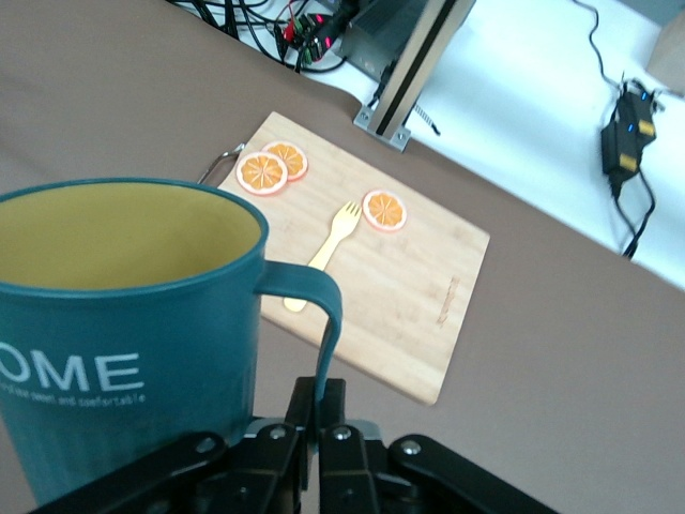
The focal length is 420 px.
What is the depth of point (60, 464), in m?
0.10
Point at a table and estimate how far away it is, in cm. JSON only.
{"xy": [557, 353], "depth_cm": 53.3}
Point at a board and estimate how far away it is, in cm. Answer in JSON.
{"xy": [412, 304], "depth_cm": 48.2}
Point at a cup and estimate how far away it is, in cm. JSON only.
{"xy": [123, 332], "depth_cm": 8.7}
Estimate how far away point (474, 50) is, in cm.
73.5
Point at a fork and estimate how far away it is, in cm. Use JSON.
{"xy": [326, 242], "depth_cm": 47.7}
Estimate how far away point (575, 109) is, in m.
0.75
